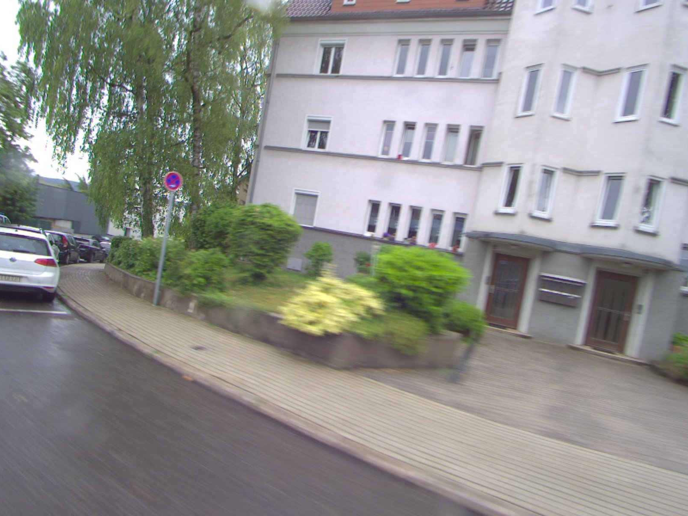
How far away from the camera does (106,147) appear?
13528mm

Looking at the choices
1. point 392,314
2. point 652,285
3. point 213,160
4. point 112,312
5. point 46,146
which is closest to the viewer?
point 392,314

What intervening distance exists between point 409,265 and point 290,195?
1146 cm

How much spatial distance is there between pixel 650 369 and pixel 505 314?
3856 mm

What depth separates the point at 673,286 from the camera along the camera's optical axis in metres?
11.5

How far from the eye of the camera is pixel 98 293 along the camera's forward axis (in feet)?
35.9

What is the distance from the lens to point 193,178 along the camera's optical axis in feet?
53.6

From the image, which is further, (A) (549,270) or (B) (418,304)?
(A) (549,270)

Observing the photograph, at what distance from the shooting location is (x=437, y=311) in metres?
6.67

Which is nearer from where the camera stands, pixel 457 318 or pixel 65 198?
pixel 457 318

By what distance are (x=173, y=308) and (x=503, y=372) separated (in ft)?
22.9

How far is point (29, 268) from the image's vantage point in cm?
871

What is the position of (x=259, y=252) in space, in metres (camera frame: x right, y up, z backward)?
(-1.89, 0.12, -9.53)

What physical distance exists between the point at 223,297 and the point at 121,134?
1008 centimetres

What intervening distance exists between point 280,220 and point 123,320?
3771 millimetres

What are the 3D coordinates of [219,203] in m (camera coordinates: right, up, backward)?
(-4.23, 1.77, -14.38)

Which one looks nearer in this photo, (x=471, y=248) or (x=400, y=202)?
(x=471, y=248)

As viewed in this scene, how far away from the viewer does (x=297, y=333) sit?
6592 mm

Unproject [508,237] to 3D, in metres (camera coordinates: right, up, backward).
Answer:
(4.64, 0.55, -12.05)

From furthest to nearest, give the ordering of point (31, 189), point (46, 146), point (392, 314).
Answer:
point (31, 189), point (46, 146), point (392, 314)

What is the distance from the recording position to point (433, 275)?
6.53 metres

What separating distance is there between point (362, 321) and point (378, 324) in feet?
0.80

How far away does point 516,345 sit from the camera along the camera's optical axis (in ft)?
36.6
